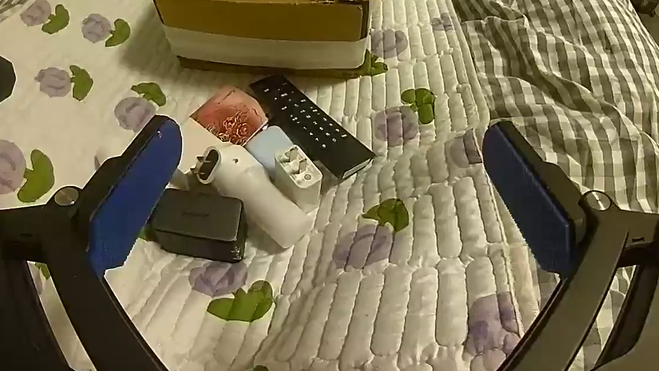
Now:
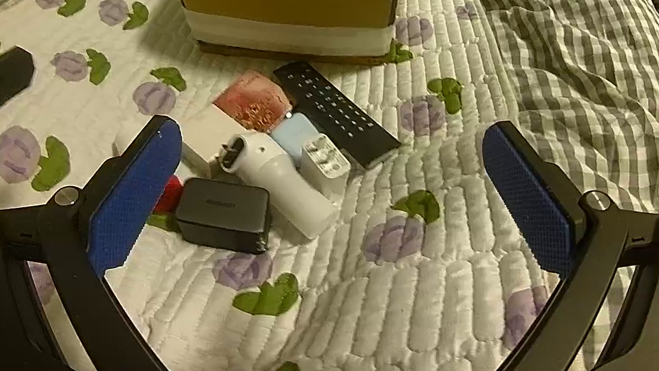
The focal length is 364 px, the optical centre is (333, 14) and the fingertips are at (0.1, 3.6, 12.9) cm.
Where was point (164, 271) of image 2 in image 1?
[143, 279]
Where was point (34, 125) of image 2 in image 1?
[20, 139]
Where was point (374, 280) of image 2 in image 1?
[342, 286]
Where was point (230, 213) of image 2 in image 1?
[205, 223]
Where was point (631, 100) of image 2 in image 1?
[607, 104]
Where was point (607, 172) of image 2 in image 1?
[581, 176]
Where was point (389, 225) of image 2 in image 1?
[360, 233]
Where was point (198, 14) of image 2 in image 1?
[177, 30]
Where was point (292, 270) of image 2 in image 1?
[266, 277]
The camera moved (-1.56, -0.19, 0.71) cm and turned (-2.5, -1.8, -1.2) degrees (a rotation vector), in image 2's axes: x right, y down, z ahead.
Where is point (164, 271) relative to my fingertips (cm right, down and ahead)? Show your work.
Match in image 1: (143, 279)
Lens distortion: too large to triangulate
Estimated depth: about 18.0 cm
Right of the camera: about -11.5 cm
Down from the camera: about 17.4 cm
From the fingertips = (right, down, depth) - fingertips = (-11.5, 17.4, 18.0) - (0.1, 3.6, 12.9) = (-11.6, 13.8, 5.1) cm
Would the fingertips close on that exact spot? no
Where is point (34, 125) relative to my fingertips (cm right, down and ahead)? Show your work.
Match in image 1: (20, 139)
Lens distortion: too large to triangulate
Estimated depth: about 21.0 cm
Right of the camera: about -24.4 cm
Down from the camera: about 9.0 cm
From the fingertips = (right, down, depth) - fingertips = (-24.4, 9.0, 21.0) - (0.1, 3.6, 12.9) = (-24.5, 5.4, 8.1) cm
Would the fingertips close on that exact spot? no
